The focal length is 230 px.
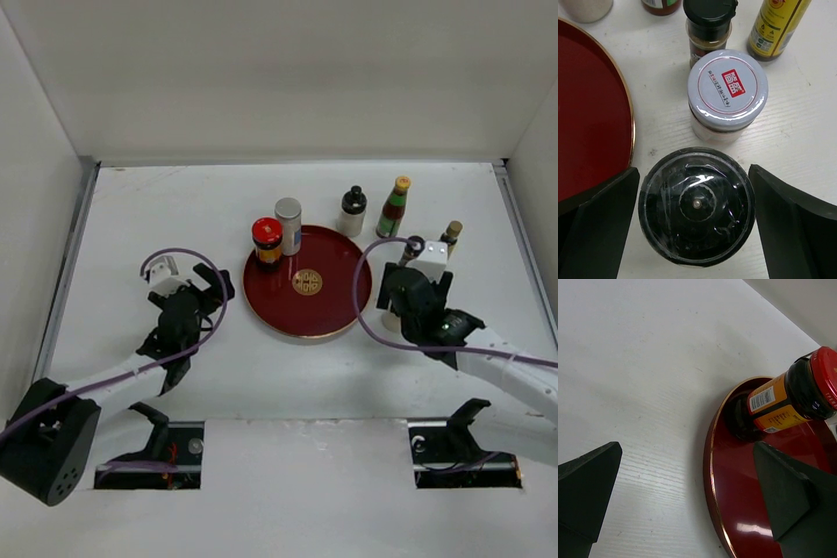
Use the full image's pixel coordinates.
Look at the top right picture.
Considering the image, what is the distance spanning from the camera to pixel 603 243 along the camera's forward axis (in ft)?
0.32

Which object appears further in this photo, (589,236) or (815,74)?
(815,74)

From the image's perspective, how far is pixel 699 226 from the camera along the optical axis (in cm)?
11.6

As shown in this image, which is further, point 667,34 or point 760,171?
point 667,34

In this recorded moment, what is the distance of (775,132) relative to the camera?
259mm

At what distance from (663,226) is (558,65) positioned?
25.0cm

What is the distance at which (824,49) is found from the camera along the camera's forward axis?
27.8 cm

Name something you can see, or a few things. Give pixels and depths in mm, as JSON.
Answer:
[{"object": "yellow-labelled bottle", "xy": [779, 26], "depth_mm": 214}, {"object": "black-capped spice bottle", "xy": [709, 22], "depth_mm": 170}, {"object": "grey-capped jar", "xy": [727, 89], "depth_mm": 168}, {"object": "black-lidded grinder", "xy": [697, 204], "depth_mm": 117}, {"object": "dark-red tray", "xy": [565, 134], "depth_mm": 256}]

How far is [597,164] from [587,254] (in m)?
0.18

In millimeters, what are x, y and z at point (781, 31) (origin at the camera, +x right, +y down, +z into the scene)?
(81, -104, 219)

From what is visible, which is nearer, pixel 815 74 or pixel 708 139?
pixel 708 139

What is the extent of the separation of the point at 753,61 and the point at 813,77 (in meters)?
0.14

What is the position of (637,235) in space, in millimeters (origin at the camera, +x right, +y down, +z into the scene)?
(-63, 101, 240)

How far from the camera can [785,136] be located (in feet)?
0.85

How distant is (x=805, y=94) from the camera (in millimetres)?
267

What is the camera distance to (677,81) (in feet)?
0.89

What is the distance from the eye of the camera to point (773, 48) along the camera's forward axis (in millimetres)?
246

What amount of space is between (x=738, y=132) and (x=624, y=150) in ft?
0.42
